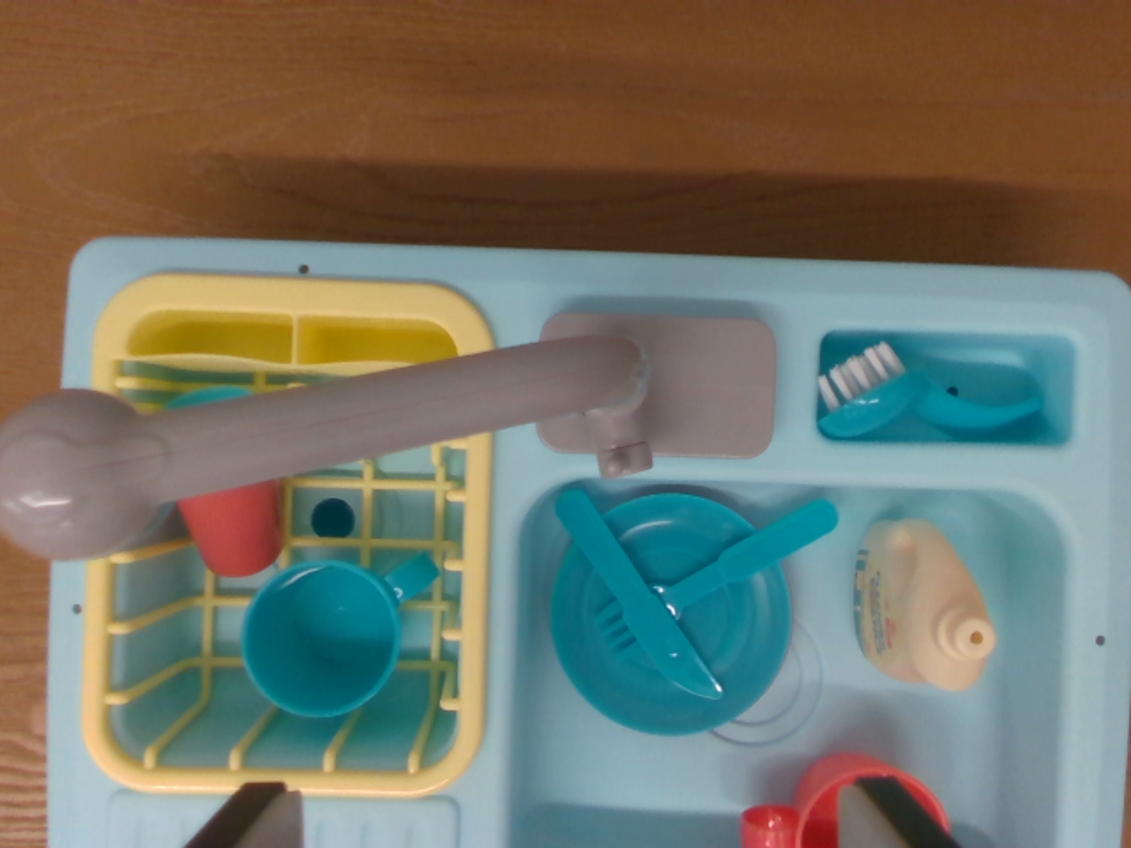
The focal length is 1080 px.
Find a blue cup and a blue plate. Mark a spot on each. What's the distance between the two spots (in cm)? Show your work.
Blue cup: pixel (318, 640), depth ~ 43.6 cm
Blue plate: pixel (610, 663), depth ~ 44.2 cm
Difference across the image ~ 11.8 cm
Depth difference = 44.2 - 43.6 = 0.6 cm
Straight-line distance = sqrt(difference across the image**2 + depth difference**2) = sqrt(11.8**2 + 0.6**2) = 11.8 cm
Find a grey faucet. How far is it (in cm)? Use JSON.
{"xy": [301, 442], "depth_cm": 20.9}
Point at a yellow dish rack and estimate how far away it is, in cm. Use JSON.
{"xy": [451, 707], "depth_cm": 38.3}
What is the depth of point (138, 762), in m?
0.378
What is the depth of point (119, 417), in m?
0.201
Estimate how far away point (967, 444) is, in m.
0.395
